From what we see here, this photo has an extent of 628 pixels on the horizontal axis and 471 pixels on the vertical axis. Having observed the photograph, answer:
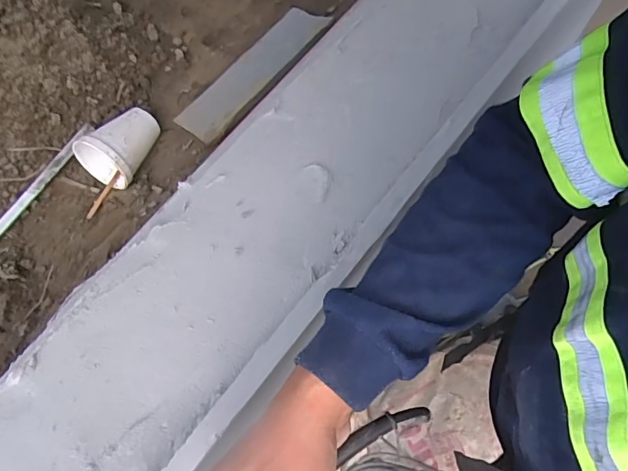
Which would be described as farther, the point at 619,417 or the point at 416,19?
the point at 416,19

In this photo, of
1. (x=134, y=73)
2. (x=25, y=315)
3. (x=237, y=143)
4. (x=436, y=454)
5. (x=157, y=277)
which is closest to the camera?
(x=157, y=277)

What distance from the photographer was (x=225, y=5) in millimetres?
734

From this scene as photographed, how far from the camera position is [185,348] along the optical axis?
1.309ft

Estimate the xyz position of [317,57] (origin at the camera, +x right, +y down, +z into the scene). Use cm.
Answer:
(0.4, -19.7, 50.7)

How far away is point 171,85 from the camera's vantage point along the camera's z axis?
0.683 metres

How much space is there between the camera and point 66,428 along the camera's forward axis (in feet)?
1.249

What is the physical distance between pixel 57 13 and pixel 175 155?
26.1 cm

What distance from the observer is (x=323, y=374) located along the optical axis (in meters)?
0.264

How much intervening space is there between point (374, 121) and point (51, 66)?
462 millimetres

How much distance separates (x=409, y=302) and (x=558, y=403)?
4.84 inches

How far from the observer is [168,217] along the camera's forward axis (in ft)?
1.463

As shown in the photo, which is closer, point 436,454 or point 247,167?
point 247,167

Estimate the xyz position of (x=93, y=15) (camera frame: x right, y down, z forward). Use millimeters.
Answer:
(-324, -324, 674)

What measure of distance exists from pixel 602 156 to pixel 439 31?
32.8cm

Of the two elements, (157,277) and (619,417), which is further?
(157,277)

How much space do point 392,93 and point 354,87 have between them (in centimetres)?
4.0

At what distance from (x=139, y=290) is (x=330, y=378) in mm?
232

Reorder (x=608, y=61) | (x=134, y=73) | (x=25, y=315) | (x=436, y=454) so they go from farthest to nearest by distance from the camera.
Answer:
1. (x=436, y=454)
2. (x=134, y=73)
3. (x=25, y=315)
4. (x=608, y=61)

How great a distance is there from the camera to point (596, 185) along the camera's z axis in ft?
0.837

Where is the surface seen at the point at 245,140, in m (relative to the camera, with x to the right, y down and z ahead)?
(-0.071, -0.098, 0.473)

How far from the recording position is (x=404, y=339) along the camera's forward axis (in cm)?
28.2

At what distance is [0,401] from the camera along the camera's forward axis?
0.392 m
